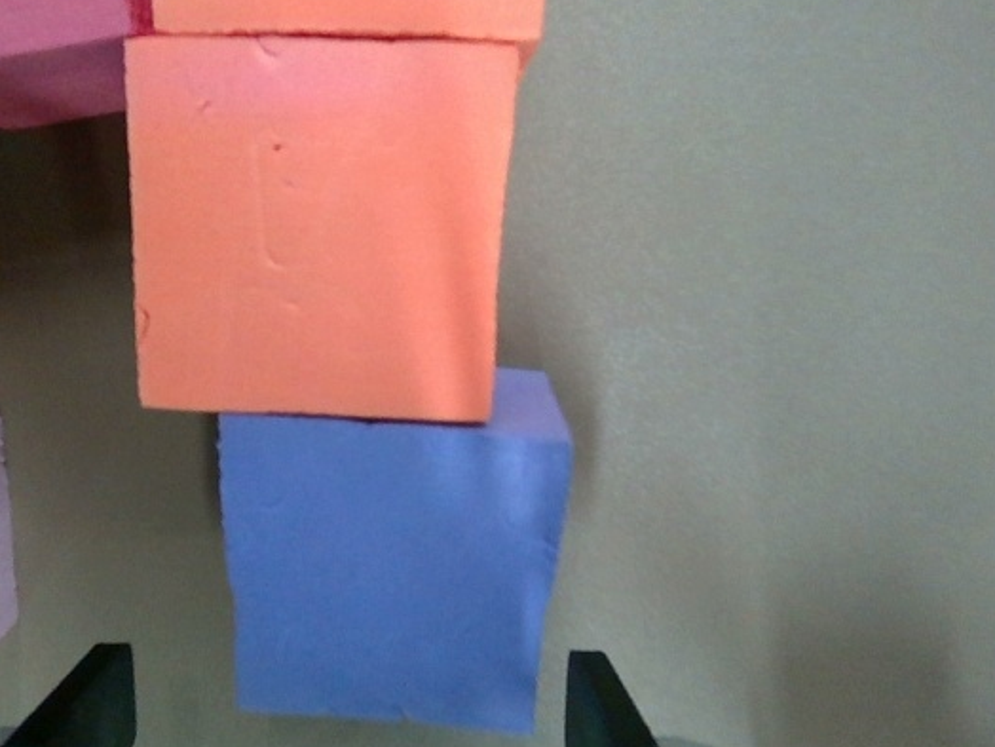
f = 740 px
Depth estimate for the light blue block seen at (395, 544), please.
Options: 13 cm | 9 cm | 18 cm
13 cm

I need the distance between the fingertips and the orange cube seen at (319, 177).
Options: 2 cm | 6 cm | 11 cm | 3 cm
11 cm

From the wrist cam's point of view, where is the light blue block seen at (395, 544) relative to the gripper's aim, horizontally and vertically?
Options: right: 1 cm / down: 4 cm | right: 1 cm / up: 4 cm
right: 1 cm / up: 4 cm

